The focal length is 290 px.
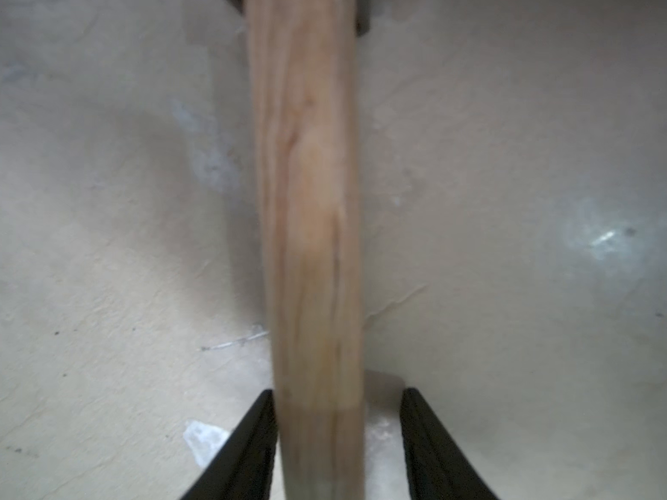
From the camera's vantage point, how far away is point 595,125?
85mm

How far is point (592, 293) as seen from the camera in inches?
3.59

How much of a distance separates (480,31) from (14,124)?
0.513 ft

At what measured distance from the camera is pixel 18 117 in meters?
0.101

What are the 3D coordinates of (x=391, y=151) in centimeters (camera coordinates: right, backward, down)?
(1.8, -9.1, -2.9)

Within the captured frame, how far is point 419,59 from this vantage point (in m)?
0.086

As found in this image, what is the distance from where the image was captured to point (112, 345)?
4.29 inches

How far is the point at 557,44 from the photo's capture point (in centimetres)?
8.3

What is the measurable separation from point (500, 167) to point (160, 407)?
143 millimetres

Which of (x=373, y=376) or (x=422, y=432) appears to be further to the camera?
(x=373, y=376)

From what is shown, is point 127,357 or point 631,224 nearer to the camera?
point 631,224

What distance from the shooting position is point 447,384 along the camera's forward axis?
10.0cm

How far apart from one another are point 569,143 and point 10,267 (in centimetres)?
19.6

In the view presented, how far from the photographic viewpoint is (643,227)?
0.286ft

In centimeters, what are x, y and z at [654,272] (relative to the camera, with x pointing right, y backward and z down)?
(10.1, -8.9, 0.7)

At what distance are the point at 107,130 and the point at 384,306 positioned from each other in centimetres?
10.9

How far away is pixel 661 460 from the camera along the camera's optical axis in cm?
9.6

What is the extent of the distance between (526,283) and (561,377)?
33 mm

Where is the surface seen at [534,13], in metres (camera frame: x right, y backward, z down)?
(0.059, -0.082, -0.065)

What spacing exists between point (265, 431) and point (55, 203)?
10.4 cm
